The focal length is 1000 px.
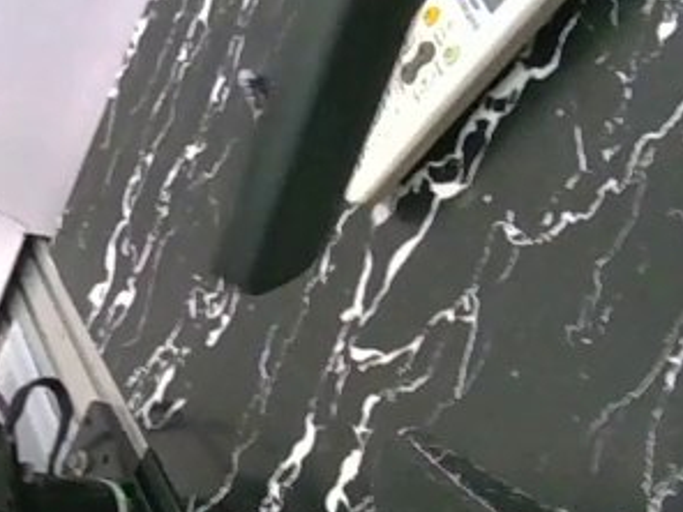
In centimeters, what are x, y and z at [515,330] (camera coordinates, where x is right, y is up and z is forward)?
(5.8, -2.6, 36.1)

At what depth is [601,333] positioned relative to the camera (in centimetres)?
33.4

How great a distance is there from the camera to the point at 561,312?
34.8 centimetres

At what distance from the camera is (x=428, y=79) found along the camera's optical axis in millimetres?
400

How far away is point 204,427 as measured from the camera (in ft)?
1.65

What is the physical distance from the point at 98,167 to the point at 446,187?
36.9 centimetres

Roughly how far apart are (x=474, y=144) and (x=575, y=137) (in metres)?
0.05

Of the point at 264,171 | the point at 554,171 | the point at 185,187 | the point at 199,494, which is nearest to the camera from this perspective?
the point at 264,171

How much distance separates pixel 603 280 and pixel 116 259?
38.1 cm

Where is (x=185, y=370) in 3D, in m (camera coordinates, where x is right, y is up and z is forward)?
(-0.085, -0.062, 0.535)

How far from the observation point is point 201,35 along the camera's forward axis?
24.61 inches

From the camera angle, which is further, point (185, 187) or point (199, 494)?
point (185, 187)

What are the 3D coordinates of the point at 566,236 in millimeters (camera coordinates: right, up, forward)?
(72, 6, 355)

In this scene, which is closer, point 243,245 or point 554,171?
point 243,245

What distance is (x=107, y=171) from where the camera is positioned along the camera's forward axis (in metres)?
0.69

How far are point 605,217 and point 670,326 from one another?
4.6cm

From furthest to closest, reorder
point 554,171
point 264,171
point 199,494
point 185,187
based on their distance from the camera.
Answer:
point 185,187 → point 199,494 → point 554,171 → point 264,171

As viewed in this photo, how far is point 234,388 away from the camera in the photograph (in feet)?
1.61

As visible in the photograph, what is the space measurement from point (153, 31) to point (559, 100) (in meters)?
0.39

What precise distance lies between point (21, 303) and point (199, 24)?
0.921 feet

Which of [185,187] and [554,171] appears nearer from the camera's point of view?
[554,171]

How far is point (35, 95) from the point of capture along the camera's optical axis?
2.366 feet

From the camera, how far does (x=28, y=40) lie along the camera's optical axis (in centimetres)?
70.2
